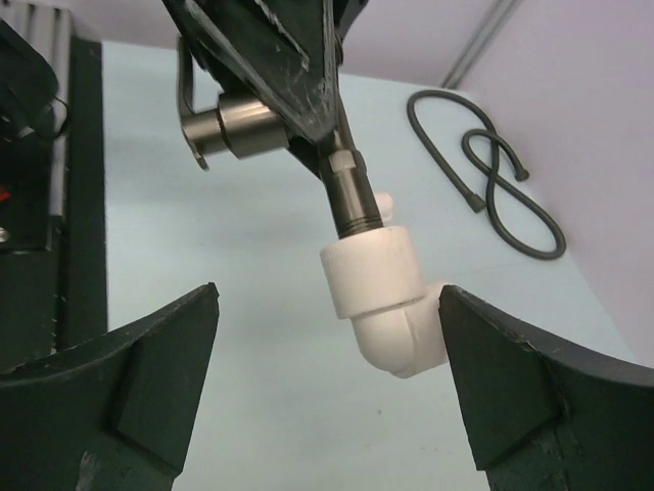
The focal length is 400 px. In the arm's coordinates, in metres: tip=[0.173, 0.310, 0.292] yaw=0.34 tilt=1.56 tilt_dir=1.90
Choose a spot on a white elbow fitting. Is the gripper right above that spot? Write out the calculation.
White elbow fitting: at (380, 291)
Going straight down, the gripper lands at: (228, 446)
Error right in the picture ~ 0.016 m
Error up in the picture ~ -0.003 m
Picture right, in the arm's axes = (cos(yaw), sin(yaw)) = (cos(0.34), sin(0.34)) = (0.943, 0.333)
Picture up, in the arm's axes = (-sin(yaw), cos(yaw)) = (-0.333, 0.943)
Move = error right * picture right + error up * picture up = 0.016 * (0.943, 0.333) + (-0.003) * (-0.333, 0.943) = (0.016, 0.002) m
New position = tip + move = (0.173, 0.310) + (0.016, 0.002) = (0.189, 0.312) m
Length of the move = sqrt(0.016**2 + 0.002**2) = 0.016 m
Lined up (within 0.02 m)? 0.016 < 0.02, so yes
